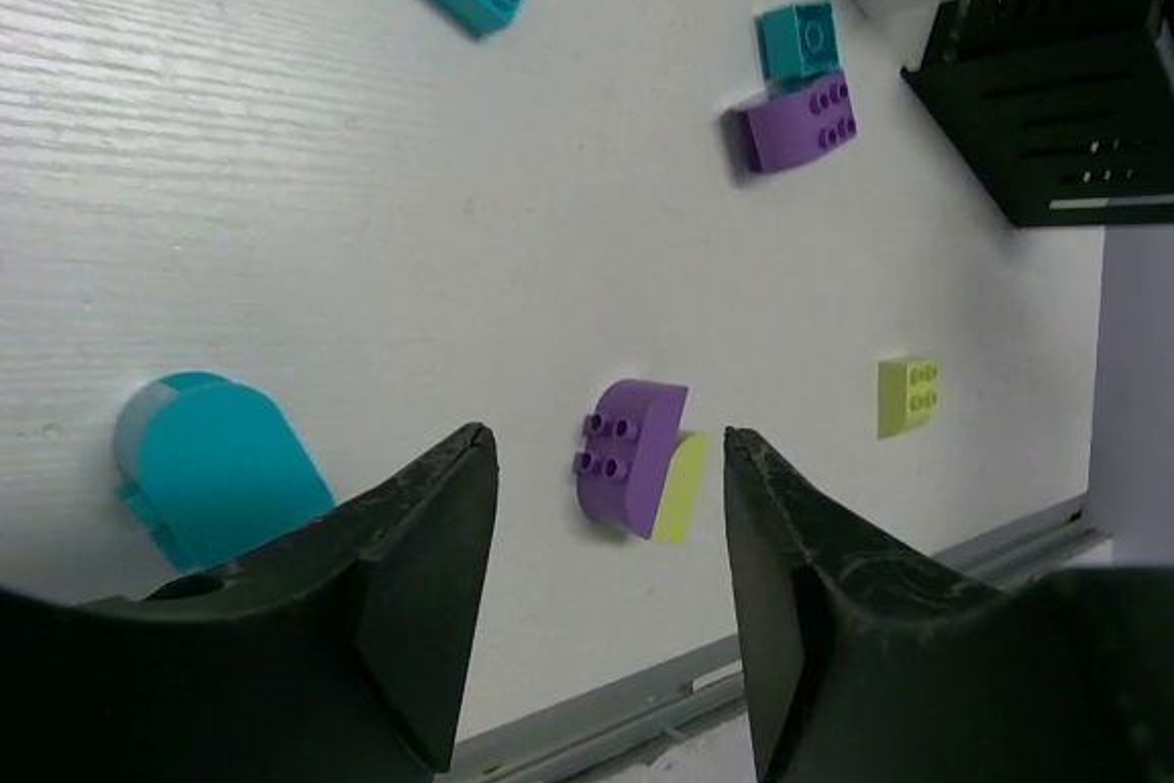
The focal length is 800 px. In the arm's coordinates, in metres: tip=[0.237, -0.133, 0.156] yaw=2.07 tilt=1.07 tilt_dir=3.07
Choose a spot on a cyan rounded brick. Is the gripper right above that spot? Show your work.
Cyan rounded brick: at (215, 465)
Where the gripper would land: (305, 388)
Error right in the picture: about -0.036 m
Error up in the picture: about -0.016 m
Picture right, in the arm's axes = (cos(yaw), sin(yaw)) = (cos(2.07), sin(2.07)) = (-0.479, 0.878)
Picture up, in the arm's axes = (-sin(yaw), cos(yaw)) = (-0.878, -0.479)
Move = error right * picture right + error up * picture up = -0.036 * (-0.479, 0.878) + (-0.016) * (-0.878, -0.479) = (0.031, -0.024) m
Target = tip + move = (0.237, -0.133) + (0.031, -0.024) = (0.268, -0.157) m
Length of the move = sqrt(0.031^2 + (-0.024)^2) = 0.039 m
Lined up (within 0.02 m)? 0.039 >= 0.02, so no
